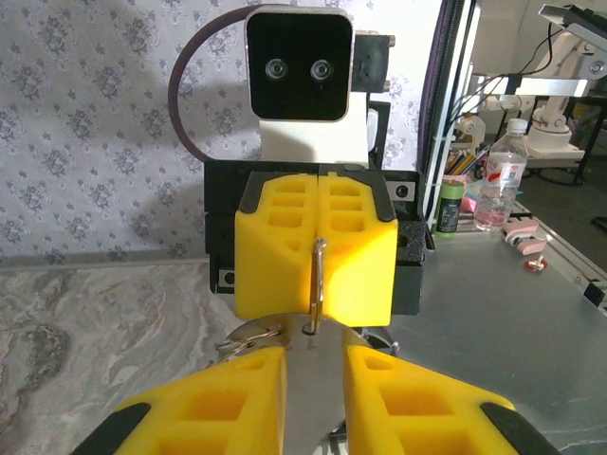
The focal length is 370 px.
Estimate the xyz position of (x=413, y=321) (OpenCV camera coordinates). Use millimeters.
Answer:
(156, 140, 553)

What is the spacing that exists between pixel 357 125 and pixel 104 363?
47.3 cm

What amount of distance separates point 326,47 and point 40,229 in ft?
2.450

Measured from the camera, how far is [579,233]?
7.189ft

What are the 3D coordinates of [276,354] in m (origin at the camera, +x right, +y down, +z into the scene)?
(-0.007, 0.028, 0.083)

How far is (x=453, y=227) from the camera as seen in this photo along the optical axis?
75.0cm

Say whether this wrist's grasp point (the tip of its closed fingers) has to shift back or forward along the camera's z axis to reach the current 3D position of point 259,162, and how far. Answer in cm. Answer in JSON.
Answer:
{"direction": "forward", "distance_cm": 7.0}

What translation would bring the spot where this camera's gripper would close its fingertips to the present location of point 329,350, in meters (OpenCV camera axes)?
(0.004, -0.004, 0.000)

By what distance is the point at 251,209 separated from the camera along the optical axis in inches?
4.57

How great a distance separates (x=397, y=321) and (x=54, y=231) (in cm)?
63.8

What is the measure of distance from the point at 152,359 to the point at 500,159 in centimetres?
69.4

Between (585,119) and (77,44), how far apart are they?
3.331 metres

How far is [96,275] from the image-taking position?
0.626 metres

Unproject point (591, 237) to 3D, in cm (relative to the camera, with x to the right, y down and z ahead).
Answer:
(166.5, 5.5, 216.2)

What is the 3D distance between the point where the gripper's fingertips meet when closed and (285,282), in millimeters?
22

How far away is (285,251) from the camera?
97 mm

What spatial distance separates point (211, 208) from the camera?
0.166 meters

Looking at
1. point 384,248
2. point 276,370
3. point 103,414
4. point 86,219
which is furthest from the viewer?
point 86,219

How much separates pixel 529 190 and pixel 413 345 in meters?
2.691

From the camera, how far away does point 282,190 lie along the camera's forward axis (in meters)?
0.133

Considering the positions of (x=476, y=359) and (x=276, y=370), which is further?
(x=476, y=359)

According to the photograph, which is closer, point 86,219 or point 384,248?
point 384,248

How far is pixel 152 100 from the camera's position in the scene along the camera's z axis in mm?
594

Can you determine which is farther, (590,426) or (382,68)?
(590,426)

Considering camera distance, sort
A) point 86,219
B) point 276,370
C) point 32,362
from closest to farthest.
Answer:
point 276,370, point 32,362, point 86,219

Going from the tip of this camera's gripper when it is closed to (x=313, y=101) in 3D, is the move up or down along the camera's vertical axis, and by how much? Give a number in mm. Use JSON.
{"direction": "up", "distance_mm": 86}

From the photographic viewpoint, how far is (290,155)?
179 mm
